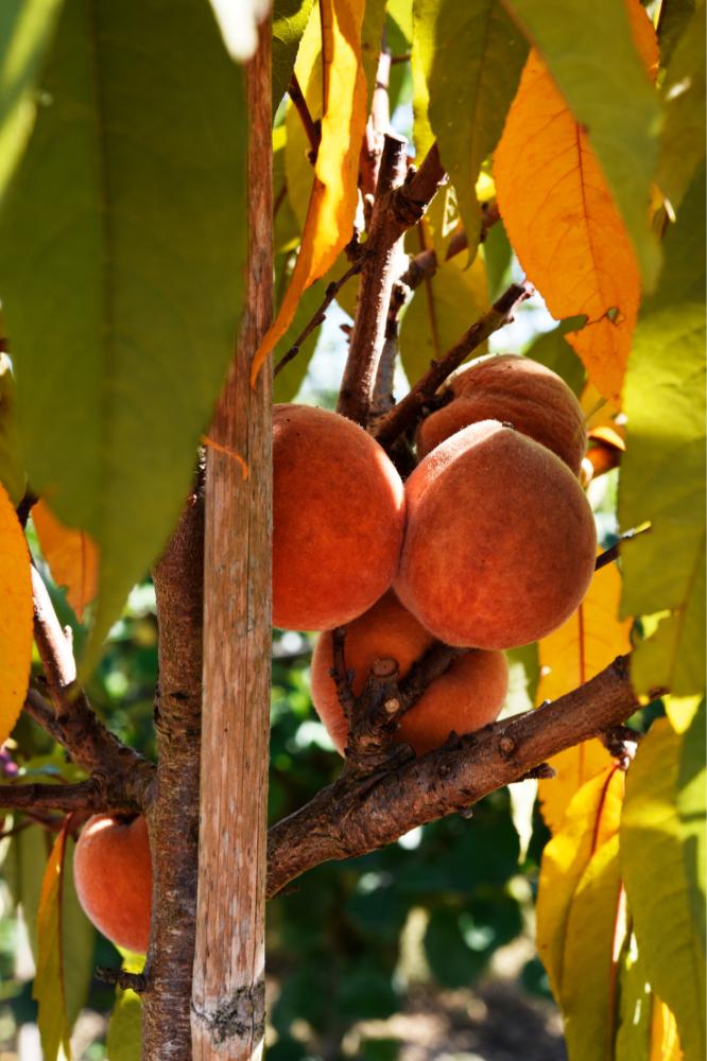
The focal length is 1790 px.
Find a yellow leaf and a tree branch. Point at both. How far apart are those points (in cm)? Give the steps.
Yellow leaf: at (575, 670), depth ≈ 67.7 cm
Tree branch: at (443, 778), depth ≈ 53.3 cm
Offset in the image plane ≈ 6.1 cm
Depth offset = 67.7 - 53.3 = 14.4 cm
Distance = √(offset in the image plane² + depth offset²) = √(6.1² + 14.4²) = 15.6 cm
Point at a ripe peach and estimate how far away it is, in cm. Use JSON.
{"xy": [494, 539], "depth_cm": 53.2}
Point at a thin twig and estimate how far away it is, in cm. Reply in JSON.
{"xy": [449, 364], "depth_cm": 59.2}
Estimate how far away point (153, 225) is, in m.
0.359
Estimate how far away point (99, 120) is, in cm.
36.2
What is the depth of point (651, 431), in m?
0.387
